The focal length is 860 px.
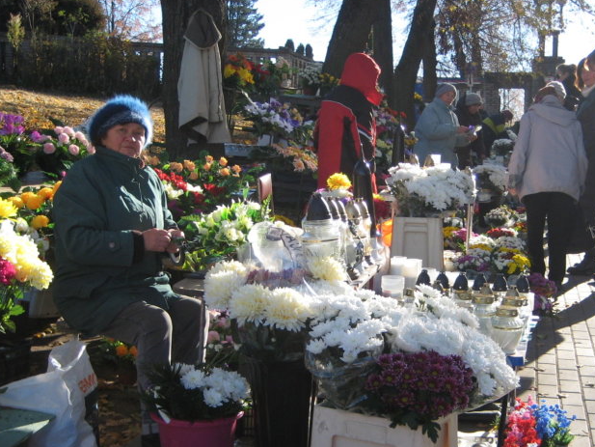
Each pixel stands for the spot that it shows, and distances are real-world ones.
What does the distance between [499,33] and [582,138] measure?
17.5 m

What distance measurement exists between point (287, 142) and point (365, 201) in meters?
4.07

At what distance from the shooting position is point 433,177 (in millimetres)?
6738

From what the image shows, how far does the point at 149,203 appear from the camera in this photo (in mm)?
4351

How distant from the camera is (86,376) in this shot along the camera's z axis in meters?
3.84

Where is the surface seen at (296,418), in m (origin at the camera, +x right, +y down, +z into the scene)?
(0.00, 0.82, 3.59)

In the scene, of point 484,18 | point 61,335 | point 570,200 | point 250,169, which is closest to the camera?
point 61,335

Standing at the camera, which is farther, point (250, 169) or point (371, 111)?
point (250, 169)

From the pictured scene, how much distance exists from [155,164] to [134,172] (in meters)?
3.21

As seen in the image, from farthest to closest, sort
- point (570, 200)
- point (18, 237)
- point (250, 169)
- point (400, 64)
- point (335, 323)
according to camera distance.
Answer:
point (400, 64), point (250, 169), point (570, 200), point (18, 237), point (335, 323)

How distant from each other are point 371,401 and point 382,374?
13 cm

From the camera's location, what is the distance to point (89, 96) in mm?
18682

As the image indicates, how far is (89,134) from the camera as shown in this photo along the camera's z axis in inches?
170

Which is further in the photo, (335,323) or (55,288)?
(55,288)

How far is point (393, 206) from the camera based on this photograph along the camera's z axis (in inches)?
273

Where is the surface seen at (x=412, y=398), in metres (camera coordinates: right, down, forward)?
(0.38, 0.59, 2.84)

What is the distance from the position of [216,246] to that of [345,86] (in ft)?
7.47

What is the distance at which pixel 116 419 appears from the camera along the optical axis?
15.3 ft

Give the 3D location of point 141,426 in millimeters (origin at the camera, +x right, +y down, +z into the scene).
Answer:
(-800, 1042, 4463)

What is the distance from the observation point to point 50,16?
81.0 feet

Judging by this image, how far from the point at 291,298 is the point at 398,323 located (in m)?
0.43

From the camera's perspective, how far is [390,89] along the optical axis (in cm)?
1579

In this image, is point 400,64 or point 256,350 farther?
point 400,64
